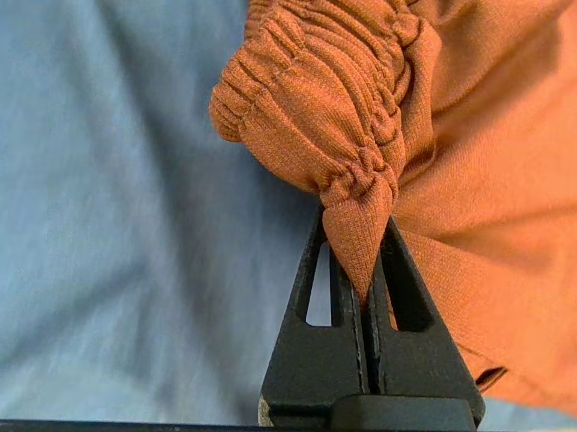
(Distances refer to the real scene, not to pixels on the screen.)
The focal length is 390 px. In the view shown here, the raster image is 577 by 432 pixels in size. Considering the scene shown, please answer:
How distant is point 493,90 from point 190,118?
4.79 inches

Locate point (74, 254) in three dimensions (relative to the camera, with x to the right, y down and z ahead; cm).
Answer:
(-6.8, 1.2, 13.0)

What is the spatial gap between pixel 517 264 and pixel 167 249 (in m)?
0.146

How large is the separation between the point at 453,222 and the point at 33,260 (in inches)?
5.84

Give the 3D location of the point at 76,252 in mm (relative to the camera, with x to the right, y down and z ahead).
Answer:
(-68, 12, 130)

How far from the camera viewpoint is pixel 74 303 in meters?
0.133

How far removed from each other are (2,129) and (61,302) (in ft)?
0.183

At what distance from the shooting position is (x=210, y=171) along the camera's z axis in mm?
146

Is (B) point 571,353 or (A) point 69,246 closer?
(A) point 69,246

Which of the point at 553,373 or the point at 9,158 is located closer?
the point at 9,158

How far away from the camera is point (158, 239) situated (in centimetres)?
13.8

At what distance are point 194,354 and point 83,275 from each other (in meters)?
0.048

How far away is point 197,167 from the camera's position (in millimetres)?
144

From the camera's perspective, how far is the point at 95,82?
12.7 centimetres

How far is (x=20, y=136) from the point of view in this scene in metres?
0.124

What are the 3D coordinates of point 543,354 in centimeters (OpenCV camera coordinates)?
(12.0, 6.5, 17.4)

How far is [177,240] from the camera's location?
0.465 feet

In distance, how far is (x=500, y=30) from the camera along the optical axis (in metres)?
0.149

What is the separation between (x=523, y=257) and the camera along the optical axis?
0.167m

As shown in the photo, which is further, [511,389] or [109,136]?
[511,389]

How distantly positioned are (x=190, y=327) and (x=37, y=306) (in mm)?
49
